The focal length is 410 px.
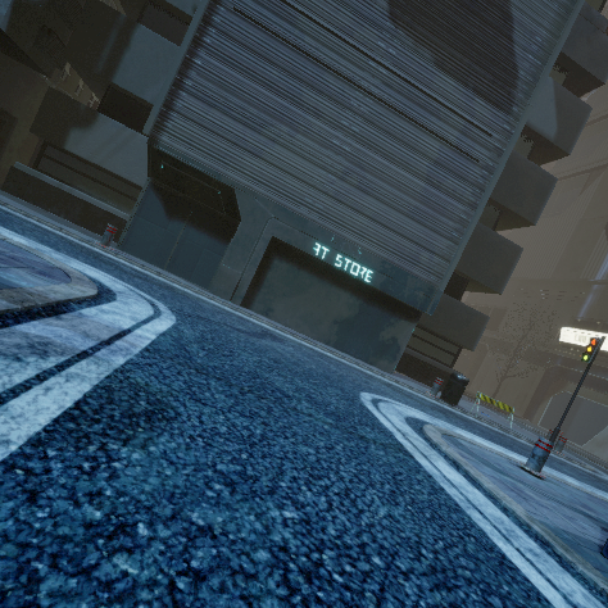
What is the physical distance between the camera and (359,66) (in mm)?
11574

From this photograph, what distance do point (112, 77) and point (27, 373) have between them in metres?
14.3

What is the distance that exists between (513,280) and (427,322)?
29.8m

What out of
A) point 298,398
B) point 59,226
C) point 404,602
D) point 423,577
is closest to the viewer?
point 404,602

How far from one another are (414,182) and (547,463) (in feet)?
26.5

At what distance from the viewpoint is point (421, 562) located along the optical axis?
6.48 ft

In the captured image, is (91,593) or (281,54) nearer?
(91,593)

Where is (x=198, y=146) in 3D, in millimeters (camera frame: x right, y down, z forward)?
(-2742, -4071, 11094)

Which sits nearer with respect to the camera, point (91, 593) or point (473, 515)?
point (91, 593)

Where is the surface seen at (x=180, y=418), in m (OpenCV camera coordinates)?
(-0.72, 0.68, 2.40)

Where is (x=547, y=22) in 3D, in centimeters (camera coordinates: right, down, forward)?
(717, -823, 1229)

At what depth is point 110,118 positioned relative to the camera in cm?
1353

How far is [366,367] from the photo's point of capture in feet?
37.3

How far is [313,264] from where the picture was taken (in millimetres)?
12031

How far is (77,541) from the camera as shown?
1.20m

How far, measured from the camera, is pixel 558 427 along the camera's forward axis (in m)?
12.8

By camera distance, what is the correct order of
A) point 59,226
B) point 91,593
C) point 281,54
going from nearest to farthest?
1. point 91,593
2. point 59,226
3. point 281,54

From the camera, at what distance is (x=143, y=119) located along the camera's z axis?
1412cm

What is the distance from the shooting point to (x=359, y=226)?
1189cm

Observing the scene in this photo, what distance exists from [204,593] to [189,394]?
1.75 m

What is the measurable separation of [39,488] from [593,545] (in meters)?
4.72

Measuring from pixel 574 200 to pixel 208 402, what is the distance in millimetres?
45603

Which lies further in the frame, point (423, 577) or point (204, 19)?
point (204, 19)
